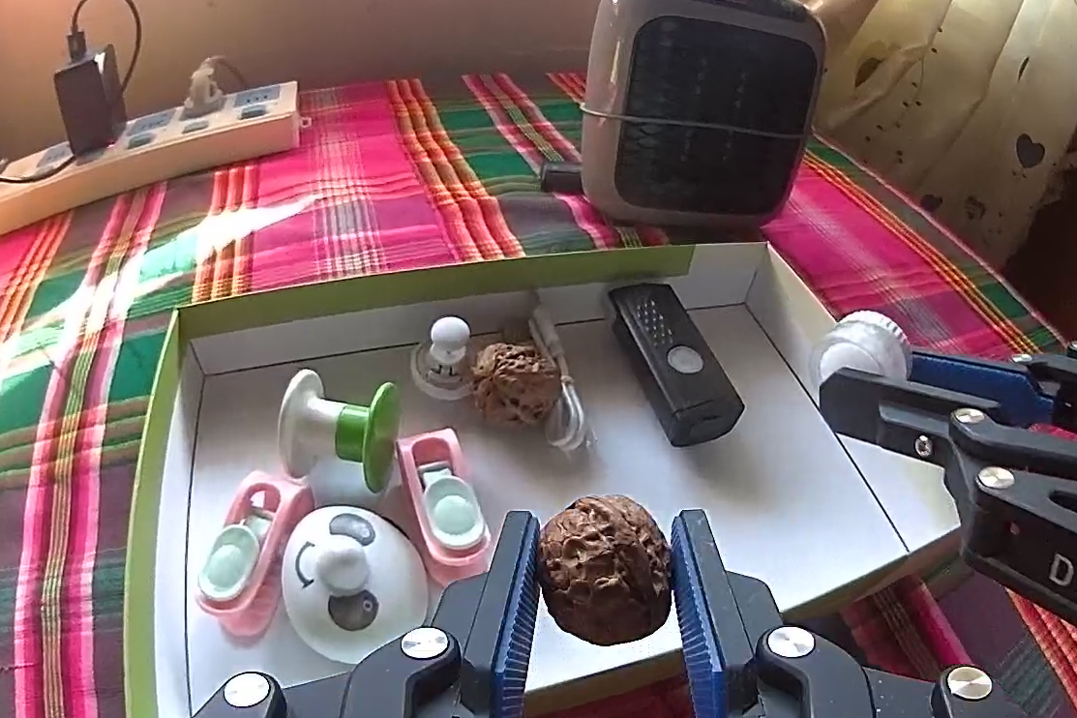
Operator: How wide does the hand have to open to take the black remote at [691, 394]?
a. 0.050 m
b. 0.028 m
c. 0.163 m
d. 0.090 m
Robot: b.
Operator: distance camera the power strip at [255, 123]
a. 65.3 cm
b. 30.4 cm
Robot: b.
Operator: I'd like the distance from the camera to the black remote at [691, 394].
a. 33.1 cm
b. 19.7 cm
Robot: b.
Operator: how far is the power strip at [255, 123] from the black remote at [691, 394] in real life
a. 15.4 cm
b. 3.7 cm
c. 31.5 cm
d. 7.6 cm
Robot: c.
